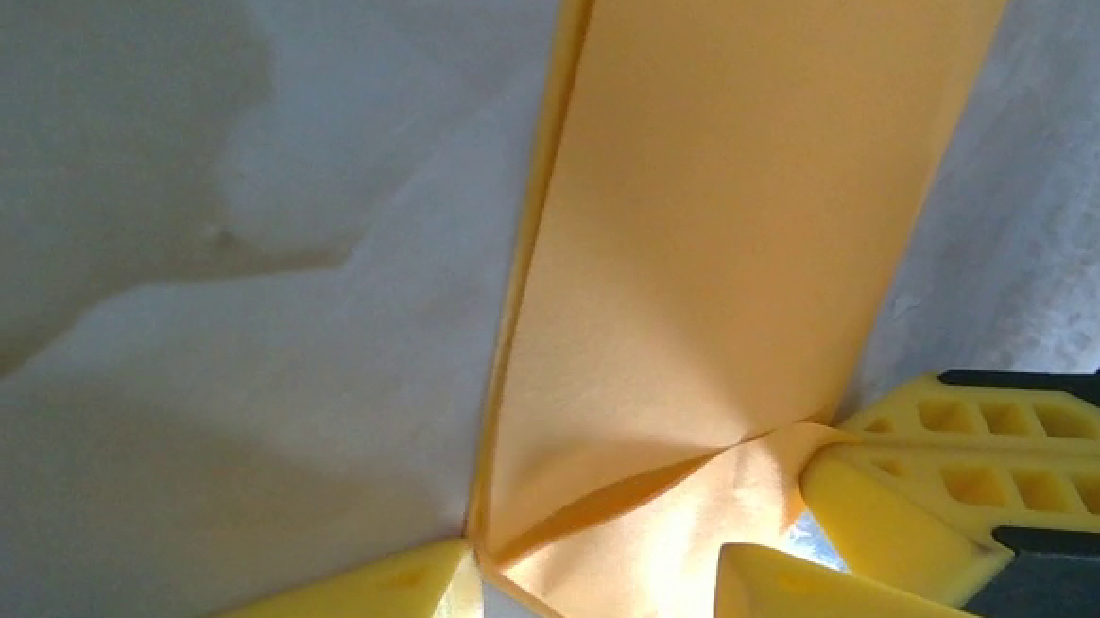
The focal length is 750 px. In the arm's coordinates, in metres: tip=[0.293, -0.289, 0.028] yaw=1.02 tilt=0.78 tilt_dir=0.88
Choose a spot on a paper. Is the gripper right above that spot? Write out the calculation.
Paper: at (756, 188)
Where the gripper would land: (535, 524)
Gap right in the image ≈ 0.042 m
Gap up in the image ≈ 0.037 m
Image right, in the arm's axes = (cos(yaw), sin(yaw)) = (cos(1.02), sin(1.02)) = (0.523, 0.852)
Image up, in the arm's axes = (-sin(yaw), cos(yaw)) = (-0.852, 0.523)
Move = gap right × image right + gap up × image up = 0.042 × (0.523, 0.852) + 0.037 × (-0.852, 0.523) = (-0.010, 0.055) m
Goal = tip + move = (0.293, -0.289) + (-0.010, 0.055) = (0.283, -0.234) m
Distance to move = √((-0.010)² + 0.055²) = 0.056 m
Lined up (within 0.02 m)? 0.056 ≥ 0.02, so no
